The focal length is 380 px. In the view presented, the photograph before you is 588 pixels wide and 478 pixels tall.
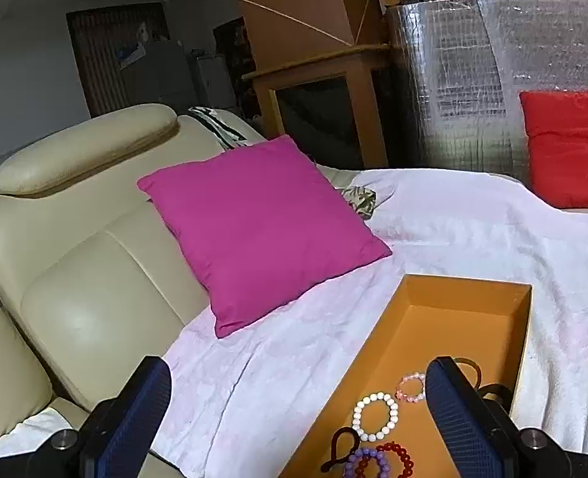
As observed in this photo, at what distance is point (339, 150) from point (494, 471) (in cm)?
123.5

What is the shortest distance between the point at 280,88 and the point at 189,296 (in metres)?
0.823

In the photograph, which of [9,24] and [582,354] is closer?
[582,354]

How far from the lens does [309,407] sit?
47.5 cm

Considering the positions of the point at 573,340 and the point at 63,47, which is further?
the point at 63,47

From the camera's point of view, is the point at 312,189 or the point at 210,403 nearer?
the point at 210,403

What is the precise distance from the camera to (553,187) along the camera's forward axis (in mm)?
871

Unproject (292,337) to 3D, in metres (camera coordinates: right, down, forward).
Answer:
(-0.003, 0.164, 0.621)

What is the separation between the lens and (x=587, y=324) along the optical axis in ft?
1.396

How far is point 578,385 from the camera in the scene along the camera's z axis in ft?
1.150

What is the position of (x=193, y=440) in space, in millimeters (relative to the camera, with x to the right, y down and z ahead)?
(-145, 288, 482)

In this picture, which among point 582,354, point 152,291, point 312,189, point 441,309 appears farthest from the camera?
point 312,189

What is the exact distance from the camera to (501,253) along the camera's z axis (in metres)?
0.680

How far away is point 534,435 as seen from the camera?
0.072 meters

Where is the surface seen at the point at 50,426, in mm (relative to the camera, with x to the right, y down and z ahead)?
(-446, 334, 532)

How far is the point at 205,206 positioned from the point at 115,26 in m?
4.706

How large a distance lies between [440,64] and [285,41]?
515mm

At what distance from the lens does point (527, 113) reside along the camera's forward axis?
0.983 meters

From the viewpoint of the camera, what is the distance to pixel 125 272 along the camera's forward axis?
682mm

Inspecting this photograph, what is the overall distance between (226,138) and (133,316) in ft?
2.144

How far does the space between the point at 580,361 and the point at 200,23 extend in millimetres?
5361

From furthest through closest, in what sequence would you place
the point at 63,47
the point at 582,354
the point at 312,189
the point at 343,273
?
the point at 63,47, the point at 312,189, the point at 343,273, the point at 582,354

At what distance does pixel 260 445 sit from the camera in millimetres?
449
